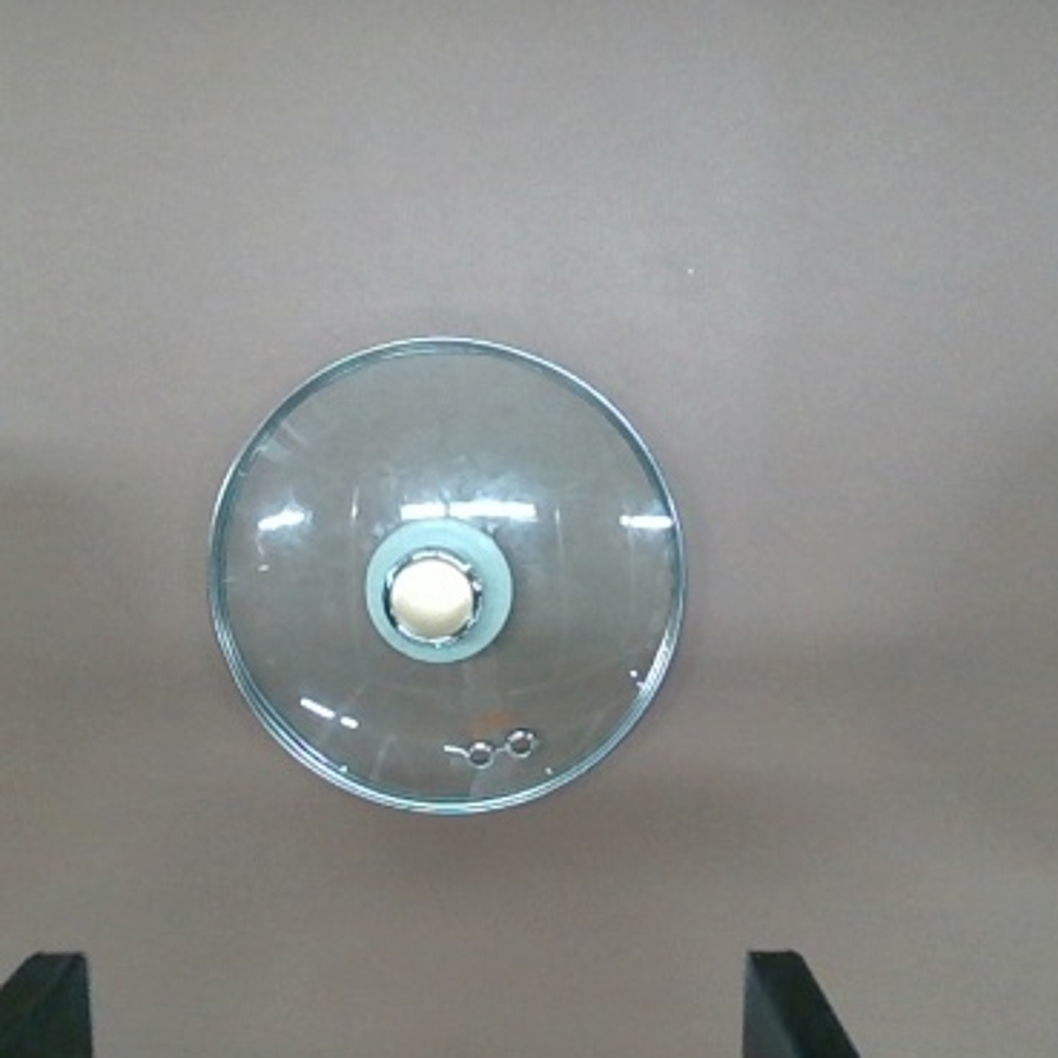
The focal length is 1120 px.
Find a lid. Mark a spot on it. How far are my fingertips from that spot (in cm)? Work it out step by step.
Where the fingertips would meet: pixel (421, 977), depth ~ 16.4 cm
Lid: pixel (445, 566), depth ~ 50.4 cm
Ahead = object depth - fingertip depth = 50.4 - 16.4 = 34.0 cm
Right of the fingertips ~ -1.0 cm
Down from the fingertips ~ -5.8 cm
Total distance = sqrt(ahead**2 + right**2 + down**2) = sqrt(34.0**2 + (-1.0)**2 + (-5.8)**2) = 34.5 cm
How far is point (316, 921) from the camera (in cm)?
58.5
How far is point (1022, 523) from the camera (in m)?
0.54
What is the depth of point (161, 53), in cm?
54.2
